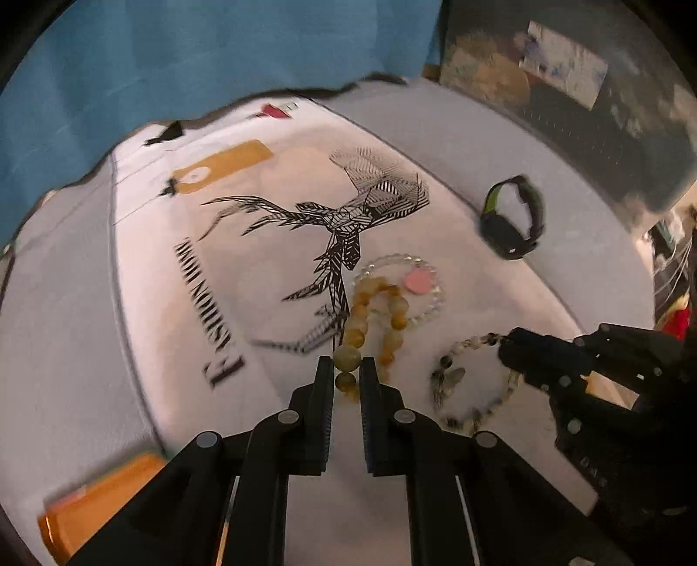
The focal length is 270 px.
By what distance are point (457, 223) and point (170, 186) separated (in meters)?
0.290

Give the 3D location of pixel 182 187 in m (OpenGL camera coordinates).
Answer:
(-0.169, 0.111, -0.223)

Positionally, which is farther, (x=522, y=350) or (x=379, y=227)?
(x=379, y=227)

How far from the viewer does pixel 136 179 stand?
9.17 inches

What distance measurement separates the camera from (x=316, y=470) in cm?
6.6

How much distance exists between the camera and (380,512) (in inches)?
4.41

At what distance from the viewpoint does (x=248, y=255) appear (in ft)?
0.611

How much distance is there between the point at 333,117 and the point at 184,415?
36.9 centimetres

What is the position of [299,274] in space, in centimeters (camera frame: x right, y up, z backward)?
(-3.2, 1.4, -18.1)

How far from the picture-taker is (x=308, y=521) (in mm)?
107

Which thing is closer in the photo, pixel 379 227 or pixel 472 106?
pixel 379 227

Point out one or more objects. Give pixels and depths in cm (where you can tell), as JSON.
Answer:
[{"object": "orange tray", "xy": [96, 505]}, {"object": "black-and-green smartwatch", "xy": [513, 222]}, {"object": "pink heart", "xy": [417, 279], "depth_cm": 18.6}, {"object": "amber bead bracelet", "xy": [391, 309]}]

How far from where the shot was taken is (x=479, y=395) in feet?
0.486

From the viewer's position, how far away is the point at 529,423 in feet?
0.453

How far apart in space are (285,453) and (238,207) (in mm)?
202

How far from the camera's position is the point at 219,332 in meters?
0.156

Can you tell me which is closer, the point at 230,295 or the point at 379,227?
the point at 230,295

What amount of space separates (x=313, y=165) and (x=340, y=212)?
74 millimetres
